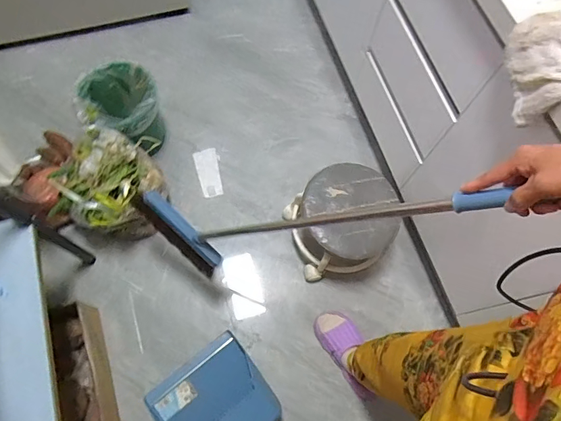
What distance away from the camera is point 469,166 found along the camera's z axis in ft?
3.246

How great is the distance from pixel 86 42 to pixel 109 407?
52.28 inches

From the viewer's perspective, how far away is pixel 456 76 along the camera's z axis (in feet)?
2.838

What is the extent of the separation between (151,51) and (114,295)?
0.992 meters

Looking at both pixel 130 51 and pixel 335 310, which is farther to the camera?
pixel 130 51

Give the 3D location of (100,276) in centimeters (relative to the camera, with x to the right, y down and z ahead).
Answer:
(-55.5, 20.3, 125.1)

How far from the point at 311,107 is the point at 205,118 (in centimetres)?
40.4

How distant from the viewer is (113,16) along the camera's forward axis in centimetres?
180.1

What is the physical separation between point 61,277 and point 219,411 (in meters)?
0.636

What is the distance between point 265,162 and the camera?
4.762 feet

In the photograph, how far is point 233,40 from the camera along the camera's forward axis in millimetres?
1635

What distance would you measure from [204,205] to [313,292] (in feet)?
1.518

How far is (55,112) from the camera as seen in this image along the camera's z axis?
1.533 m

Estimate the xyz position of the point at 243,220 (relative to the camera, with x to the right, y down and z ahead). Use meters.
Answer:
(-0.122, 0.035, 1.340)

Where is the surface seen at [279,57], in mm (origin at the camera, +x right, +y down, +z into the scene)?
(-4, -608, 1620)

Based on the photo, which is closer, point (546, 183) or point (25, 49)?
point (546, 183)

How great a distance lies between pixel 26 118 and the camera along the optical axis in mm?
1494

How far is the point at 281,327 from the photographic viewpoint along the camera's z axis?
122.5 cm

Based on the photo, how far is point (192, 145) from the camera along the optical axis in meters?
1.467

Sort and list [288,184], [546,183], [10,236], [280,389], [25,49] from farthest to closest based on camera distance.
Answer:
[25,49] → [288,184] → [280,389] → [10,236] → [546,183]

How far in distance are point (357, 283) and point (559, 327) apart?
3.675 ft

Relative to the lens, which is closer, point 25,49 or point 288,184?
point 288,184

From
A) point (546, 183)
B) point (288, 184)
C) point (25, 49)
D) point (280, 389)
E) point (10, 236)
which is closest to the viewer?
point (546, 183)
